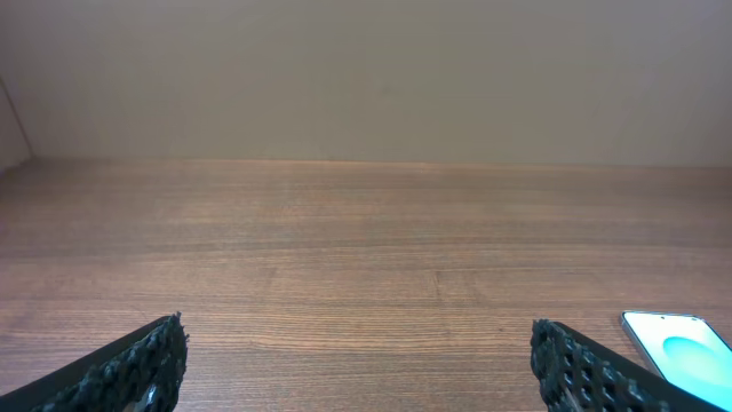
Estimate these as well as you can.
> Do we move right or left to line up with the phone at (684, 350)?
Right.
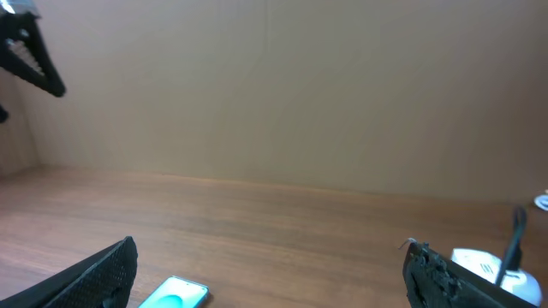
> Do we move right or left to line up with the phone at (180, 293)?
Left.
